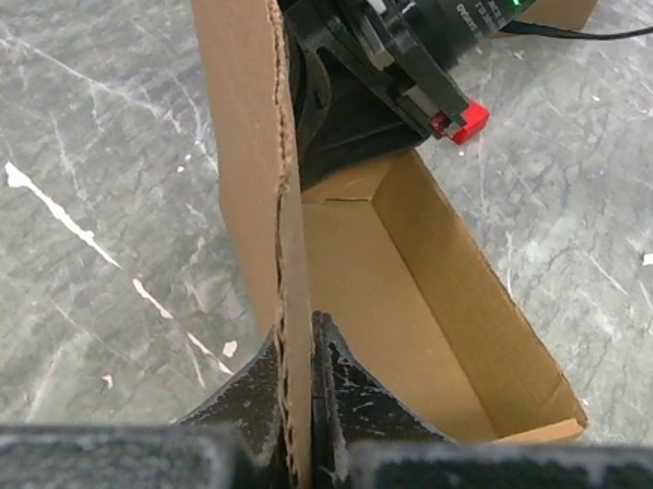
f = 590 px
Between the open tray seen at (439, 326) and point (506, 204), which is nearer the lens? the open tray seen at (439, 326)
What is the direct line distance between the open tray seen at (439, 326) and point (370, 0)? Answer in centimeters. 16.2 cm
is the camera less than 20 cm away from point (68, 246)
(Y/N) N
Say the depth of point (51, 411). Answer in centimeters. 25.7 cm
